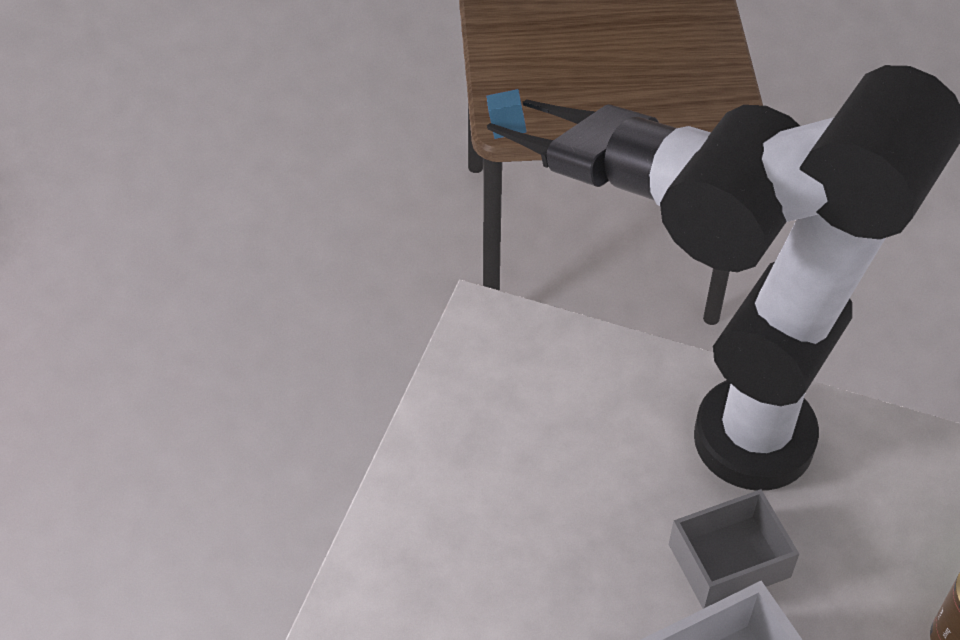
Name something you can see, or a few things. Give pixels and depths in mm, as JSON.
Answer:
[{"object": "tray", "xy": [732, 547], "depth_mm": 1538}]

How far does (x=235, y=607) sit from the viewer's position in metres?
2.24

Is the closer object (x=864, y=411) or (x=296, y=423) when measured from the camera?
(x=864, y=411)

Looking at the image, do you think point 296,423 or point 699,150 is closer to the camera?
point 699,150

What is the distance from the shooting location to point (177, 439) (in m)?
2.42

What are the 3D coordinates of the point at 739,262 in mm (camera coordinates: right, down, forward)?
(219, -49, 1266)

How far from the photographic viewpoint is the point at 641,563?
1.53 m

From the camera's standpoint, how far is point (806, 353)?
140.9cm

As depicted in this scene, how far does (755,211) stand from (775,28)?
75.28 inches

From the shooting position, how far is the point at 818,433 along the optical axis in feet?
5.21

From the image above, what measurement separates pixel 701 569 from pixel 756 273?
124.2cm

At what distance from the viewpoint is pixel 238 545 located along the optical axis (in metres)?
2.31

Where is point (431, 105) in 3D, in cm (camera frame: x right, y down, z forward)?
(-9.3, -41.3, 289.0)

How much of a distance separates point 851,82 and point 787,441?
153.4 cm

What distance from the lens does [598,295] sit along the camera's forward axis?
8.554 ft

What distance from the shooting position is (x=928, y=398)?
8.128ft

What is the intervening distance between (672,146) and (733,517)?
0.44 metres

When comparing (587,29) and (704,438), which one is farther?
(587,29)
